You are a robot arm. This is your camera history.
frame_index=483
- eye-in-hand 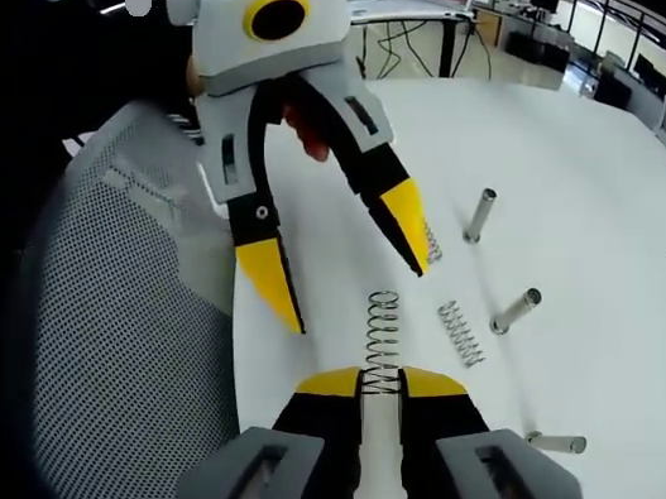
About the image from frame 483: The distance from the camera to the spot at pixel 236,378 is 18.3 centimeters.
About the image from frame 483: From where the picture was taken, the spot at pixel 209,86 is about 10.1 centimeters away.
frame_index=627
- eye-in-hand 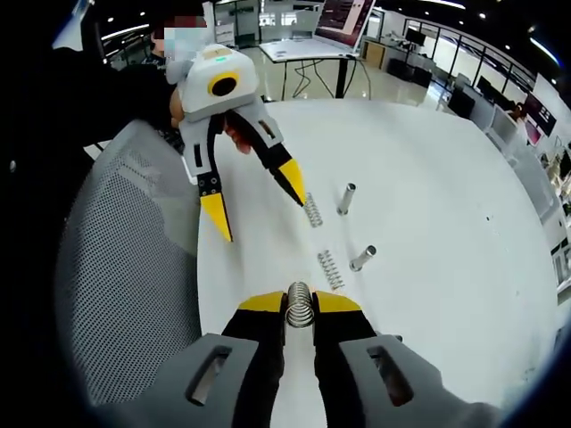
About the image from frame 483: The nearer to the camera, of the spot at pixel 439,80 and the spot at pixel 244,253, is the spot at pixel 244,253.
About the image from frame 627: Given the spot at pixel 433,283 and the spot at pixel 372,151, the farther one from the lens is the spot at pixel 372,151.
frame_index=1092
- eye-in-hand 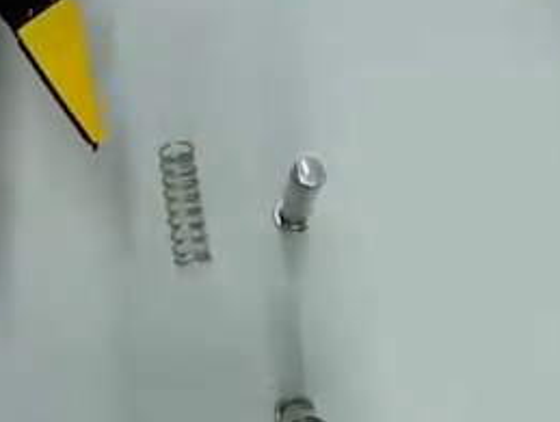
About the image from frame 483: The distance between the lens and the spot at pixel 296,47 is 9.6 centimeters.
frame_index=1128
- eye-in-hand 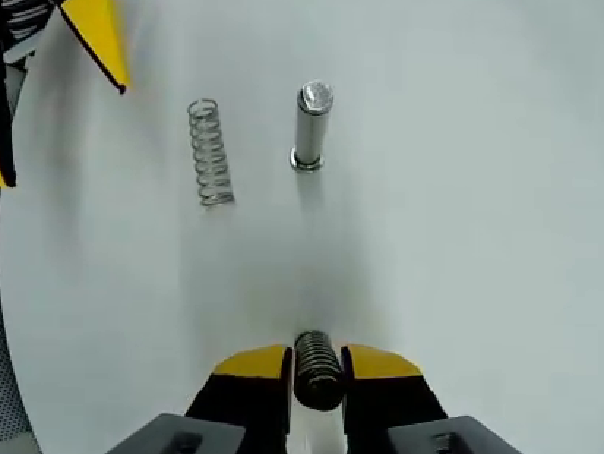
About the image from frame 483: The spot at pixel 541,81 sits 213.5 centimeters from the camera.
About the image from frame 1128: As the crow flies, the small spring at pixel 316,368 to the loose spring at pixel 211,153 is 10.8 centimeters.
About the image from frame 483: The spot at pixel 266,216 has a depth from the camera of 11.8 centimeters.
